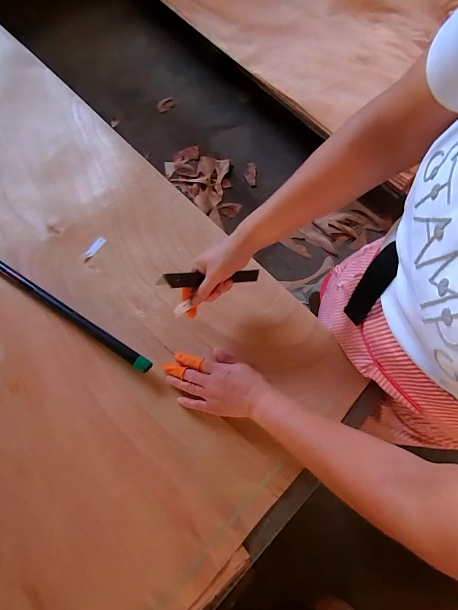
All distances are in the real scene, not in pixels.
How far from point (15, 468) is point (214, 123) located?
1817 mm

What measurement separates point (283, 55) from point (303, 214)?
146.1cm

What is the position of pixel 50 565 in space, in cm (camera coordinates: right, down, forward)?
(-23.3, 33.9, 39.6)

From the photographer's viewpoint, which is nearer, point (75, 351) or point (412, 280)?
point (412, 280)

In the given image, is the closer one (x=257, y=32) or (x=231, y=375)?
(x=231, y=375)

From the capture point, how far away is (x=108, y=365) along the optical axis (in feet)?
1.562

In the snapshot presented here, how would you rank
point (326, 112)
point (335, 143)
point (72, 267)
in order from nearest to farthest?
point (335, 143) < point (72, 267) < point (326, 112)

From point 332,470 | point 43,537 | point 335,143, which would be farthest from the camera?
point 43,537

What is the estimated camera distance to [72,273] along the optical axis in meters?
0.544

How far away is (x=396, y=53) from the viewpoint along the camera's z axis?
1419 mm

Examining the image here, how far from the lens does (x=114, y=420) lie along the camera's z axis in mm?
458

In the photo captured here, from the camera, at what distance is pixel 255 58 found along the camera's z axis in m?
1.389

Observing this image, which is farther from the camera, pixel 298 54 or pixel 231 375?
pixel 298 54

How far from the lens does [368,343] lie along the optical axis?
43.2 centimetres

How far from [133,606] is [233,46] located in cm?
192.3

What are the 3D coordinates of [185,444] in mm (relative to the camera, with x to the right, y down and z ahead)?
(-64, 206, 451)

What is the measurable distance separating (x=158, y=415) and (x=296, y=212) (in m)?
0.353

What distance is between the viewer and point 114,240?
57.0cm

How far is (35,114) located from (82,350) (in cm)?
57.8

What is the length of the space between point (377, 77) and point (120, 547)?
1.860 meters

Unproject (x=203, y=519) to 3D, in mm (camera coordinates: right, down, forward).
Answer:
(-36, 299, 424)

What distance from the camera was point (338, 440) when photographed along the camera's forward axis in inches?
13.30

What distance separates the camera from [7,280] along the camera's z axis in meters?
0.509
